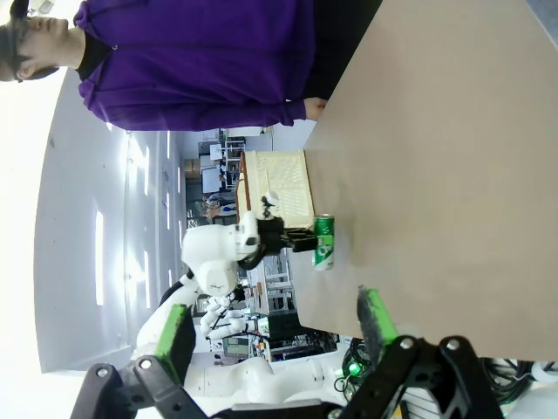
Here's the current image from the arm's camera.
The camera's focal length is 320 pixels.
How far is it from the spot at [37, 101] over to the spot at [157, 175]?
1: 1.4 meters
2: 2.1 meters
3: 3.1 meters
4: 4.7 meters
3
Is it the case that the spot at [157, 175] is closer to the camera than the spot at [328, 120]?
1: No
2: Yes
1
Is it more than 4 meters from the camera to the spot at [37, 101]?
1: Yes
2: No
2
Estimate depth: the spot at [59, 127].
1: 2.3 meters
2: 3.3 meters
1
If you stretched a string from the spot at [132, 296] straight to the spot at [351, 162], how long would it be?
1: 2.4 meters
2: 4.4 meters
2
